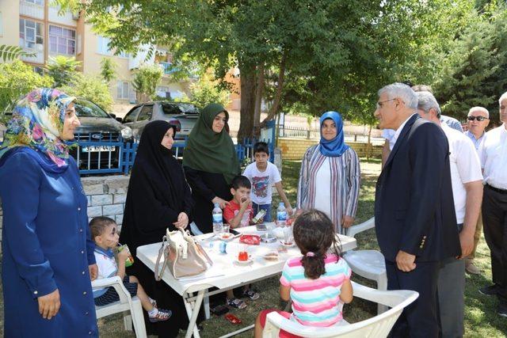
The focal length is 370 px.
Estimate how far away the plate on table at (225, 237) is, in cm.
314.9
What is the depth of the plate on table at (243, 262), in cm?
252.9
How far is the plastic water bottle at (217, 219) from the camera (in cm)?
327.3
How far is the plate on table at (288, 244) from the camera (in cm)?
296.1
